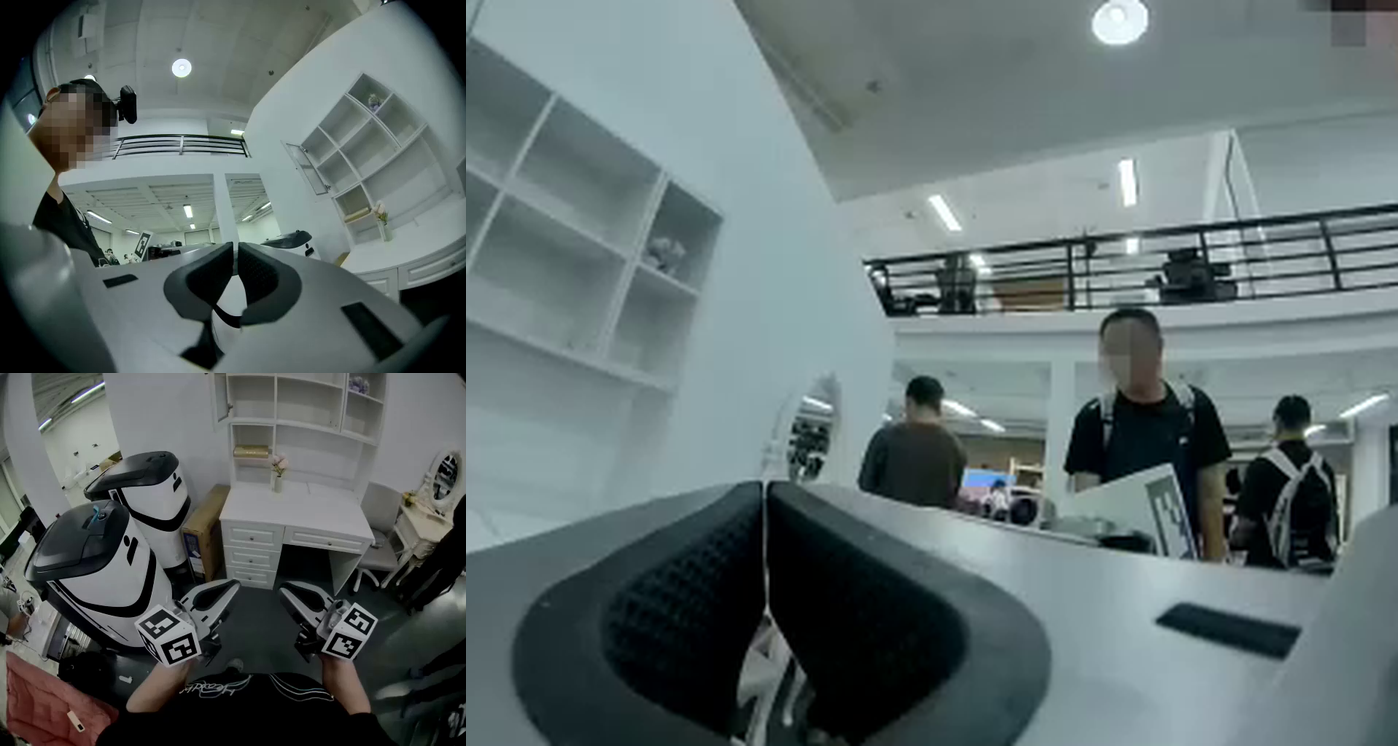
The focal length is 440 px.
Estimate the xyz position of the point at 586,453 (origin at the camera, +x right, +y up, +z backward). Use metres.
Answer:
(-1.078, -0.323, -1.154)

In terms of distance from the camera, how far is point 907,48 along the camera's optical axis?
4493mm

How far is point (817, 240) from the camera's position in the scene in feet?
7.391

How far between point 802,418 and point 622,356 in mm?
1080

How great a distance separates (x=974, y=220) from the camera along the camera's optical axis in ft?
23.169

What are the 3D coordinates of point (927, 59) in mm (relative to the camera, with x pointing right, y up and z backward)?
(201, 3724, -4650)

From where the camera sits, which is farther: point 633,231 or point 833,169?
point 833,169

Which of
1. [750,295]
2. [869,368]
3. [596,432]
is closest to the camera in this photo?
[596,432]

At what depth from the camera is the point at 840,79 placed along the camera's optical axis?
15.691 feet

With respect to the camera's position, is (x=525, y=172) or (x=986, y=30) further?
(x=986, y=30)

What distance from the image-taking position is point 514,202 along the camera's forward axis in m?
0.686

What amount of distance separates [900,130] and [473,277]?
577.8 cm

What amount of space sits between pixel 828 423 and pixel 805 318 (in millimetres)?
621

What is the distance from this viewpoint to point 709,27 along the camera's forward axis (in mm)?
1397

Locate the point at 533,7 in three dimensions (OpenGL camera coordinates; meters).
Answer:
(-1.173, 1.157, -0.684)

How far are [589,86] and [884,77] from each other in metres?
4.781

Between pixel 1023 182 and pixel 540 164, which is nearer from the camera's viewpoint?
pixel 540 164

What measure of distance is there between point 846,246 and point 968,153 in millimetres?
4186

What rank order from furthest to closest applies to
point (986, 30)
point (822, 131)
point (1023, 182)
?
point (1023, 182) > point (822, 131) > point (986, 30)

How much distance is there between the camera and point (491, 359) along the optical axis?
824 millimetres

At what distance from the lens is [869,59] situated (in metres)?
4.586

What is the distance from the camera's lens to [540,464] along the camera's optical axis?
1003mm

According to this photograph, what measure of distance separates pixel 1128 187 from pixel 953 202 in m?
2.582
